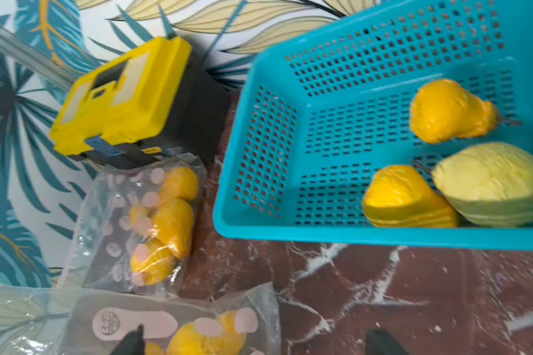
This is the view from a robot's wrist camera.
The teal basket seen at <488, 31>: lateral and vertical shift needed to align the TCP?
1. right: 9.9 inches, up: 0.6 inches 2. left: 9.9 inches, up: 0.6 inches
1.

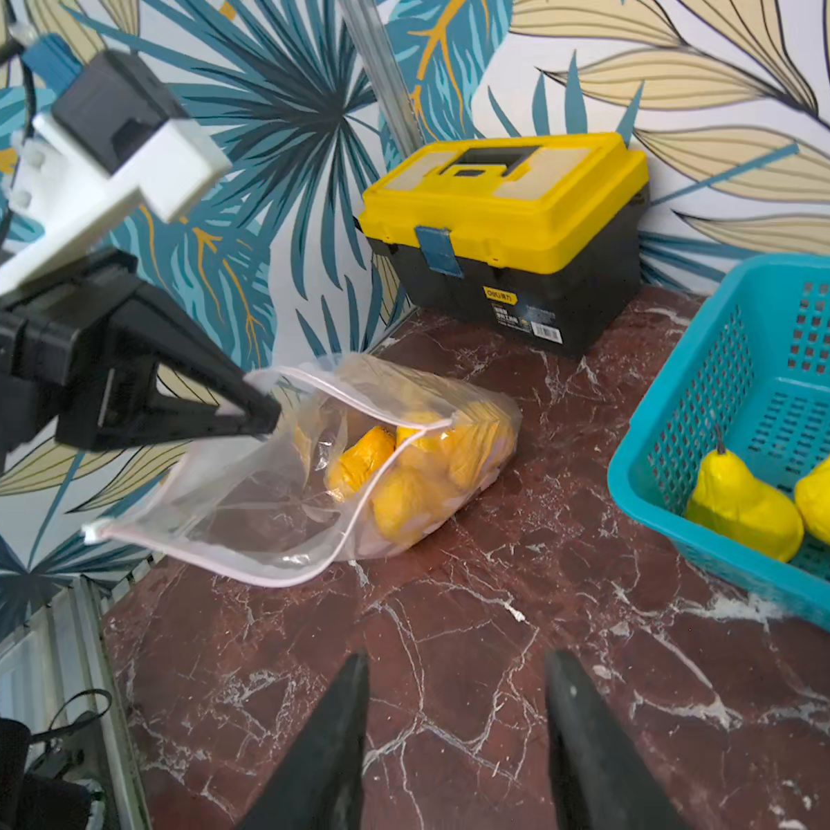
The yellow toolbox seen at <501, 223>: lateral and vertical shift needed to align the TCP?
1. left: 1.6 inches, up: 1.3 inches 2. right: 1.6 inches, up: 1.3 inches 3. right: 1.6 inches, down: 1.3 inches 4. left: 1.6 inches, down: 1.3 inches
2.

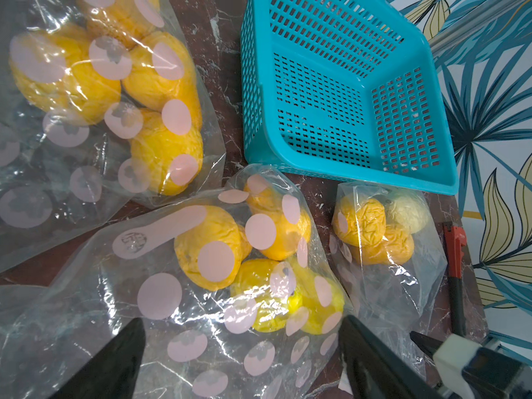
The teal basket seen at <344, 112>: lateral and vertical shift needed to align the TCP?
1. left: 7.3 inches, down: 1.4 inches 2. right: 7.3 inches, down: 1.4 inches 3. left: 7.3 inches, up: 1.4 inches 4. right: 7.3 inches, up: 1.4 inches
4.

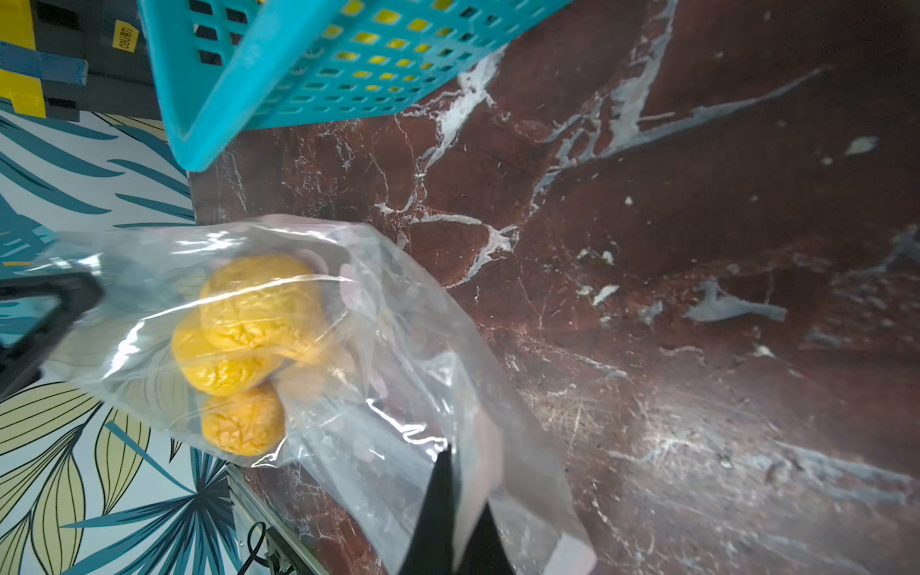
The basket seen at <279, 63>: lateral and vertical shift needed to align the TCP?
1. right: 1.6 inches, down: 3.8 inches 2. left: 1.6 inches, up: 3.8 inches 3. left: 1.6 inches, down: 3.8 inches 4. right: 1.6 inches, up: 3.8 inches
2.

